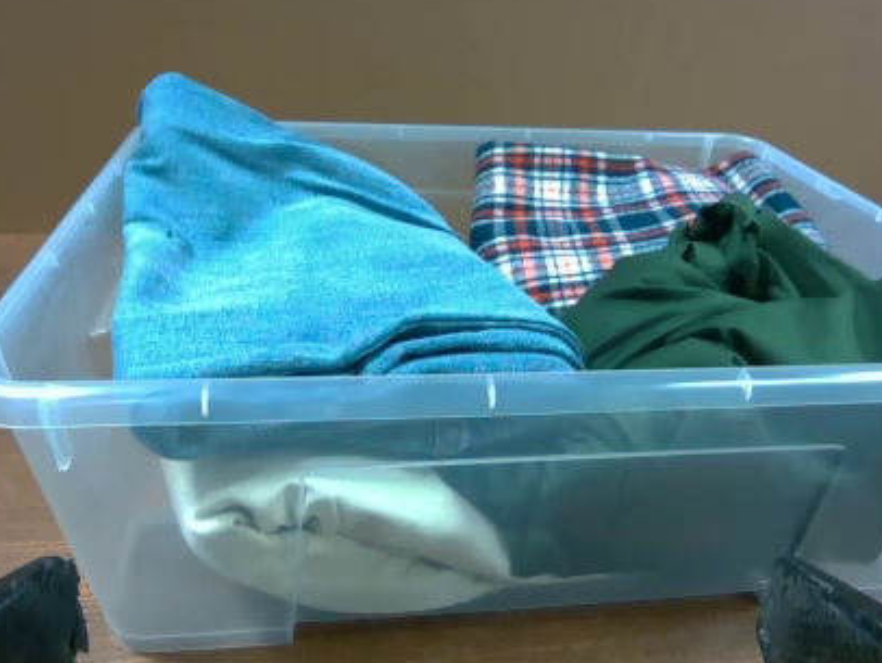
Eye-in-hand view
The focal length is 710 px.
Input: What side-to-side motion aligns the claw with the cream cloth located at column 337, row 538? Round it.
Output: Roughly 3 cm to the left.
Input: Range to the cream cloth located at column 337, row 538? Round it.
Output: 23 cm or so.
